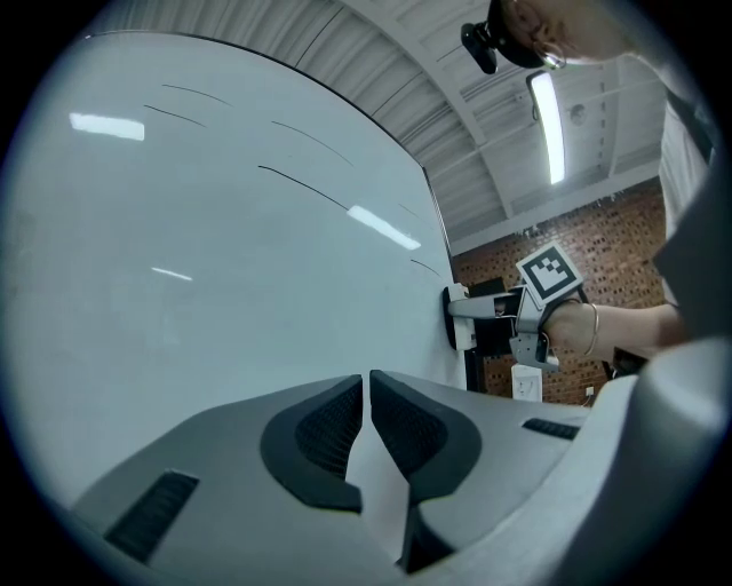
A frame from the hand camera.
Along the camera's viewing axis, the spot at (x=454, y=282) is 35.0 centimetres out.
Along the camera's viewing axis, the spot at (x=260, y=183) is 11.8 centimetres out.
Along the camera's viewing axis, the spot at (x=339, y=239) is 16.2 centimetres out.
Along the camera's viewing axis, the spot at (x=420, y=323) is 22.0 centimetres out.
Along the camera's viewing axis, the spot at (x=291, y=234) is 12.9 centimetres out.
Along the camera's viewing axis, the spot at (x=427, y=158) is 134.8 centimetres out.
